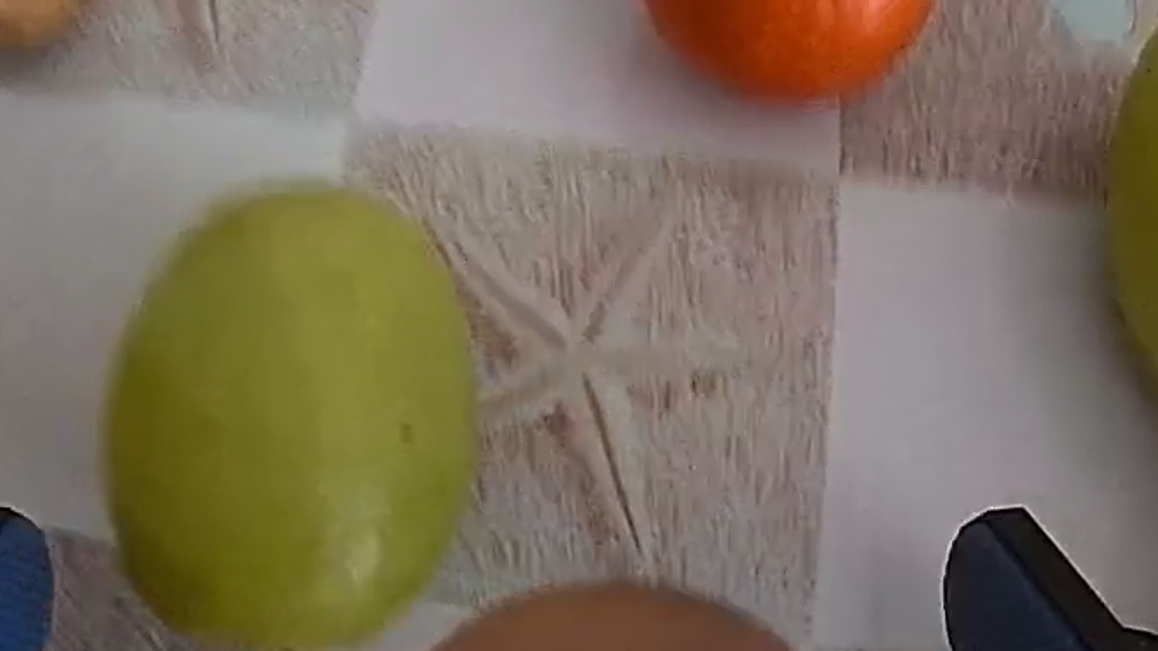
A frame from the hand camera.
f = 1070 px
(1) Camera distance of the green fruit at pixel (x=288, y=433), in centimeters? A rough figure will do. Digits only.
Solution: 9
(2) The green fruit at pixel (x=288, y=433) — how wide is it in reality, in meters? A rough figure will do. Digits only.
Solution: 0.04
